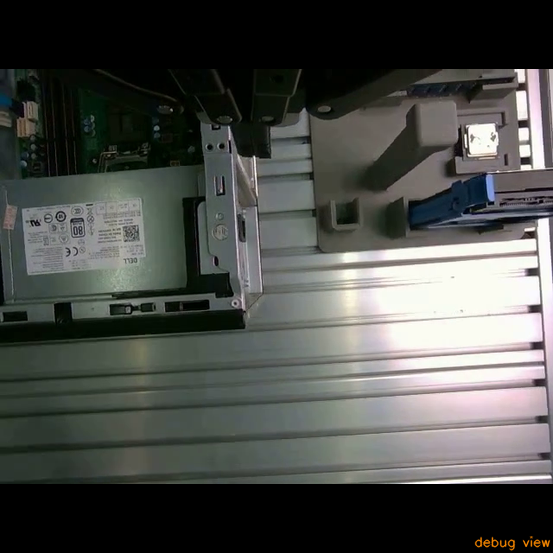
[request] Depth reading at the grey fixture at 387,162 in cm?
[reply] ~30.8 centimeters.
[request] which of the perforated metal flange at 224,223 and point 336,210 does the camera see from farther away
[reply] Point 336,210.
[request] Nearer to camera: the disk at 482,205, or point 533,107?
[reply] The disk at 482,205.
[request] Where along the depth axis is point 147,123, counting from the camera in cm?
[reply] ~35.2 centimeters.
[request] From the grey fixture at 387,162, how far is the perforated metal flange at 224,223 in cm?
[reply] ~18.6 centimeters.
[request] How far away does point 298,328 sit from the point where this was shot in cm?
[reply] ~36.9 centimeters.
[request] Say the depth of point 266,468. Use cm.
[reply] ~37.0 centimeters.
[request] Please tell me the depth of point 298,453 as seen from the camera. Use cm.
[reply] ~36.9 centimeters.
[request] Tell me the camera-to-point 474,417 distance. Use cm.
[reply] ~36.5 centimeters.
